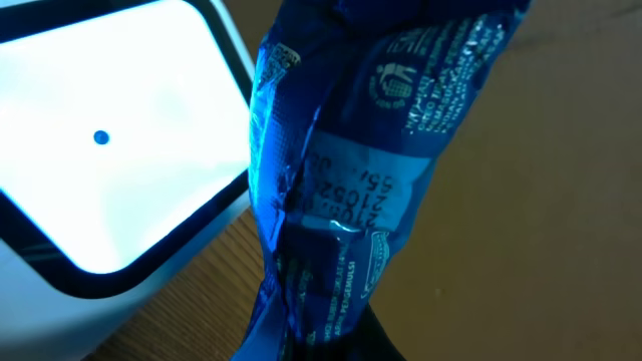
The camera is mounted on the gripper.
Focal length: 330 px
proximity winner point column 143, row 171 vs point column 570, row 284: Point column 143, row 171
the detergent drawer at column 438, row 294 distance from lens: Not in frame
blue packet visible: True
